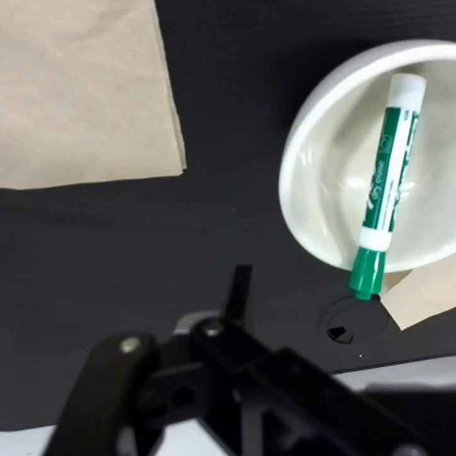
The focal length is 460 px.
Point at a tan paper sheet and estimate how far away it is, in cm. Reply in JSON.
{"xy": [49, 67], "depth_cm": 22.6}
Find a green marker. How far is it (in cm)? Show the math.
Pixel: (406, 89)
Endpoints: (362, 299), (410, 74)
Apparent span = √((410 − 362)² + (299 − 74)²) = 230 px
True span ≈ 11.6 cm
Distance = focal length × true span ÷ apparent span = 460 × 11.6 ÷ 230 = 23.2 cm
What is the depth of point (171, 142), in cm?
26.0
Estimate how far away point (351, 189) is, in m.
0.274
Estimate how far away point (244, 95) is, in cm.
25.1
